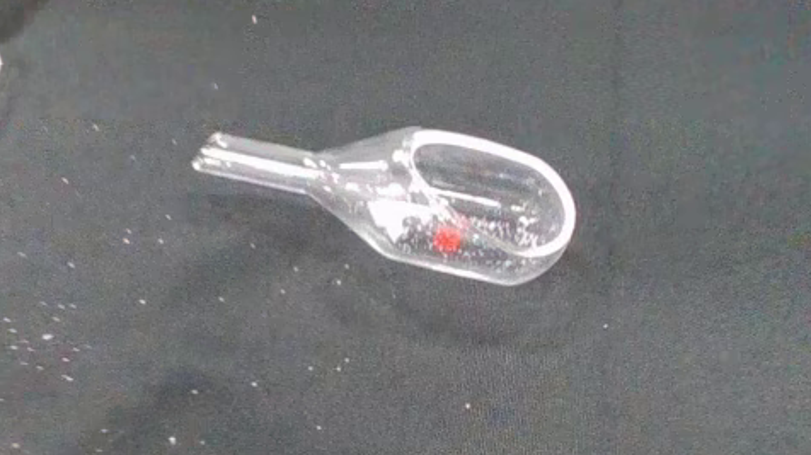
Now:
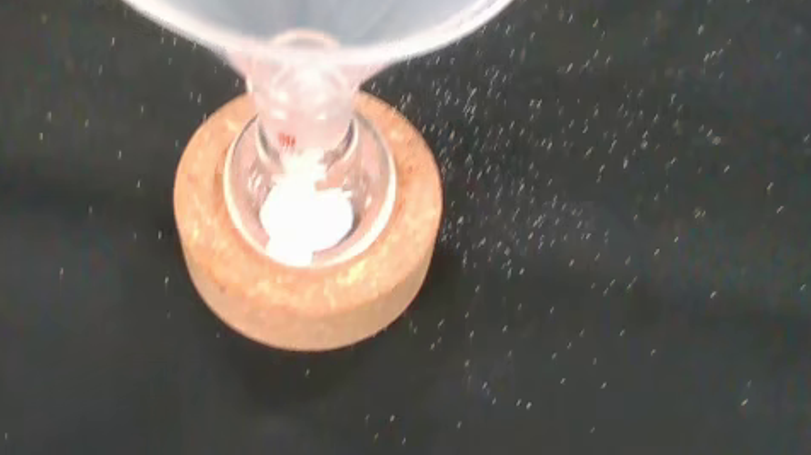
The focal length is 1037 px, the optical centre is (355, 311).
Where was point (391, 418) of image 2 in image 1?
out of view
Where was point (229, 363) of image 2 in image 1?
out of view
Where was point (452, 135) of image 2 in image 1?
out of view
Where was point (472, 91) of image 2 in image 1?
out of view
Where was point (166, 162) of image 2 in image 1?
out of view
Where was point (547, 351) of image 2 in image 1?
out of view
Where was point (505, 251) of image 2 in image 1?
out of view
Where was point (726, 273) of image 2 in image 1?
out of view
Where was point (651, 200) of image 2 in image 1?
out of view
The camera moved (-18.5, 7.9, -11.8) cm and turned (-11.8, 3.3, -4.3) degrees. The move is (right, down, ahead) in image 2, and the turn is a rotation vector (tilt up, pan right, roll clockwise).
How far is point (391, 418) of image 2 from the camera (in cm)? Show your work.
Match in image 1: out of view, so can't triangulate
Depth by eye ≈ 30.9 cm
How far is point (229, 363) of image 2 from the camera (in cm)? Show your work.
Match in image 1: out of view, so can't triangulate
Depth by eye ≈ 31.3 cm
